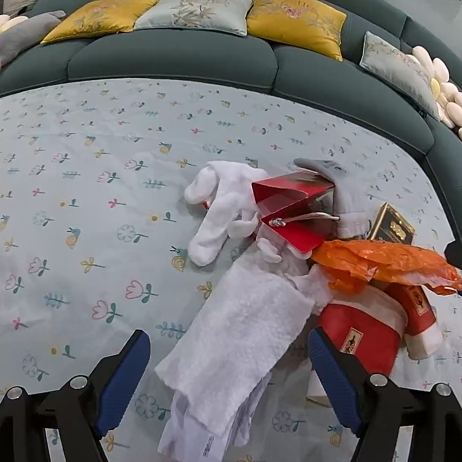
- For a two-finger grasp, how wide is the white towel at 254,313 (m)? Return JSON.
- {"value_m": 0.058}
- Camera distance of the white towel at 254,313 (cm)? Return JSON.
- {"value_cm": 15.2}
